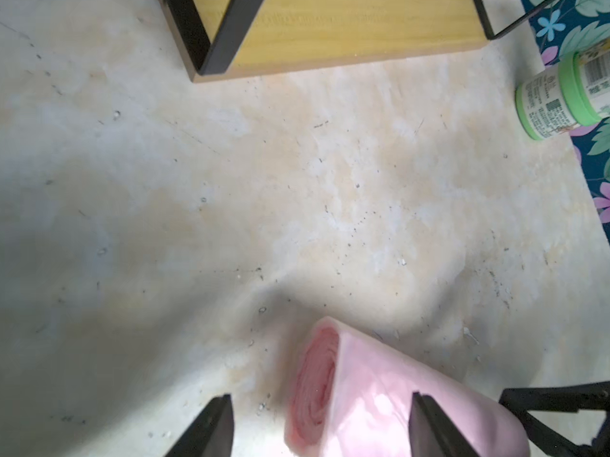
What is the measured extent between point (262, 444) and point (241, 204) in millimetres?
104

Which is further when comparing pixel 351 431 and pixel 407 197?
pixel 407 197

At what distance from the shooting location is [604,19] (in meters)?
0.385

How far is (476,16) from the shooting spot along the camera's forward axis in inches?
11.66

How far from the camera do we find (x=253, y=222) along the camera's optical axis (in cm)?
16.3

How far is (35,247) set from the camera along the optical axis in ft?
0.402

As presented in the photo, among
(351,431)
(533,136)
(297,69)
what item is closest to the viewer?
(351,431)

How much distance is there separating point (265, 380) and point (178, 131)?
0.116 metres

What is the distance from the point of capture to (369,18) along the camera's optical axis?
222 millimetres

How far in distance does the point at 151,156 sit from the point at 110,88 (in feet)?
0.100

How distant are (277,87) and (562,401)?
0.226m

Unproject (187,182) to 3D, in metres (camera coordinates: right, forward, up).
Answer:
(-0.053, 0.152, 0.019)

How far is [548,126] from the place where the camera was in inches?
12.26

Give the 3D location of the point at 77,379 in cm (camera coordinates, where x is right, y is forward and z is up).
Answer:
(-8.0, 12.1, -5.1)

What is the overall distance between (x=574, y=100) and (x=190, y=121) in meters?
0.338

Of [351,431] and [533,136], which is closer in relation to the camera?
[351,431]

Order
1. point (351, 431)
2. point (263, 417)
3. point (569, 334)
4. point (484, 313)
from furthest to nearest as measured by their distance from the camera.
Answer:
point (569, 334)
point (484, 313)
point (263, 417)
point (351, 431)

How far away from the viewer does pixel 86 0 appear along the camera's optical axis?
0.477ft

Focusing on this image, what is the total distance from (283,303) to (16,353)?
3.87 inches

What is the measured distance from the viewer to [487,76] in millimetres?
308

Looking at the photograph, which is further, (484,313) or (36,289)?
(484,313)

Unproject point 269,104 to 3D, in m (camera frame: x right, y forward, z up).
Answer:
(-0.019, 0.180, 0.064)

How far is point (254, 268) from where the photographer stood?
15.9 centimetres
